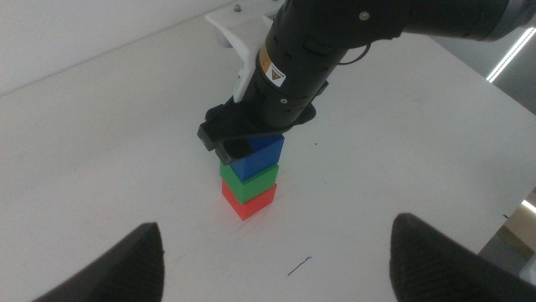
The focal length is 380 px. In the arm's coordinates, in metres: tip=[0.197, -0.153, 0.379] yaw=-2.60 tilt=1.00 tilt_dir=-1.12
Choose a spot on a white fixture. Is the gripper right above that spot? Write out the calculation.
White fixture: pixel (239, 24)
Going straight down, the gripper lands: below the image
Error right in the image: about -0.015 m
Error up in the image: about 0.210 m
Image right, in the arm's axes = (cos(yaw), sin(yaw)) = (cos(-2.60), sin(-2.60)) = (-0.857, -0.516)
Image up, in the arm's axes = (-sin(yaw), cos(yaw)) = (0.516, -0.857)
Move = error right * image right + error up * image up = -0.015 * (-0.857, -0.516) + 0.210 * (0.516, -0.857) = (0.121, -0.172) m
New position = tip + move = (0.197, -0.153) + (0.121, -0.172) = (0.318, -0.325) m
Length of the move = sqrt(0.121^2 + (-0.172)^2) = 0.210 m
Lined up (within 0.02 m)? 0.210 >= 0.02, so no
